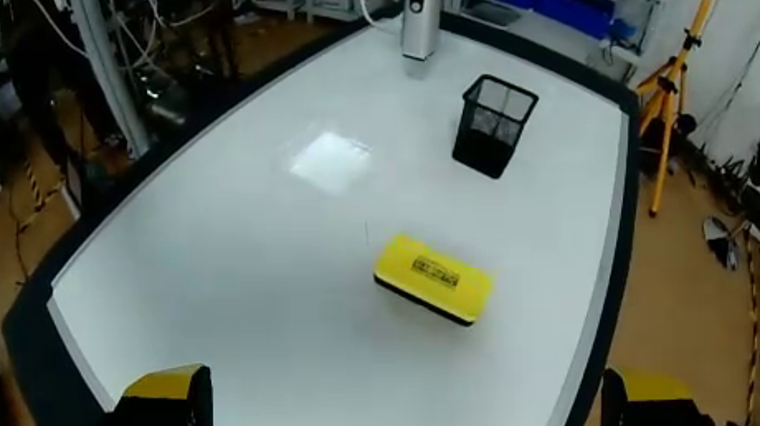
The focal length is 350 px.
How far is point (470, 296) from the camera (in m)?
0.311
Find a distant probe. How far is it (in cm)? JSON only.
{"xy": [418, 14], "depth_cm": 42.1}
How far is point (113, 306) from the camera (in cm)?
28.3
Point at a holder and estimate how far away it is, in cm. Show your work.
Location: (494, 124)
Edge pixels: (462, 112), (519, 138)
Span in the image = sqrt((519 - 462)**2 + (138 - 112)**2) = 63 px
Actual span ~ 7.4 cm
Depth = focal length * actual span / span in the image = 350 * 7.4 / 63 = 41.1 cm
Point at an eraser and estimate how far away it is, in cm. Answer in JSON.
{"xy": [432, 276], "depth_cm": 32.1}
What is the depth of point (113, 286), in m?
0.297
